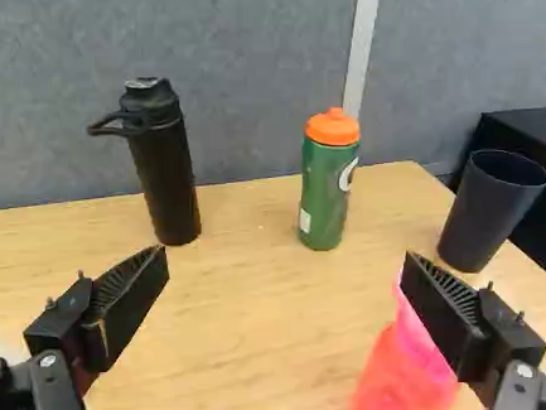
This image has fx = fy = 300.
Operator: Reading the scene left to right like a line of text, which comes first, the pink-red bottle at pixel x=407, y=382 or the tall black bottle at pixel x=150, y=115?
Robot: the tall black bottle
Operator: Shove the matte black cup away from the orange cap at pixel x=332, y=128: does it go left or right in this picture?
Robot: right
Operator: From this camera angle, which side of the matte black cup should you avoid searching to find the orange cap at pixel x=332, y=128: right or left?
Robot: right
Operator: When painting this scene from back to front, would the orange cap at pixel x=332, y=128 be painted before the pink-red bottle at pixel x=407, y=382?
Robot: yes
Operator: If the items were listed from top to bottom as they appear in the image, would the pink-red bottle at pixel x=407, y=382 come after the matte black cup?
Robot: yes
